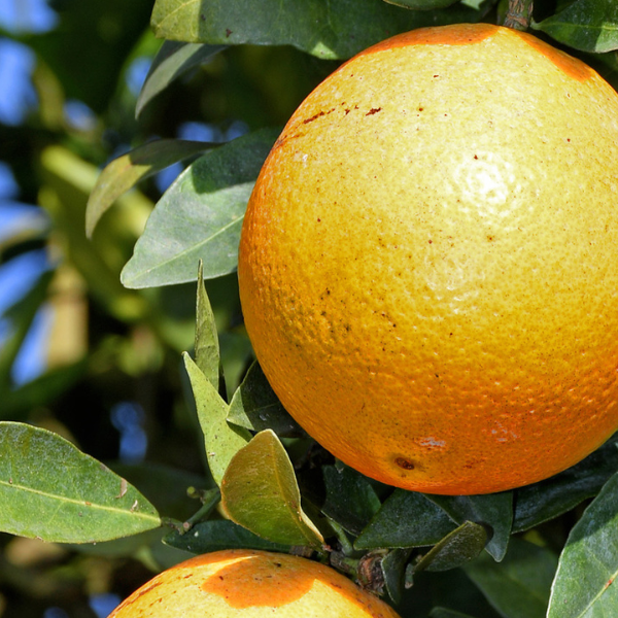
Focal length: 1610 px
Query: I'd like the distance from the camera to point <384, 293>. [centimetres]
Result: About 26.0 cm.
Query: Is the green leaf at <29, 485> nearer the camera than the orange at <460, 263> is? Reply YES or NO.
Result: NO
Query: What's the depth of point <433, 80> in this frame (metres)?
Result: 0.274 m.
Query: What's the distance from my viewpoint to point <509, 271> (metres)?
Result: Approximately 0.261 m.
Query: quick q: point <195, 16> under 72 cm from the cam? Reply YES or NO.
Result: YES
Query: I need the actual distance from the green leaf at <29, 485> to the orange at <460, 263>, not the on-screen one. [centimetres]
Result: Just about 9.9 cm.
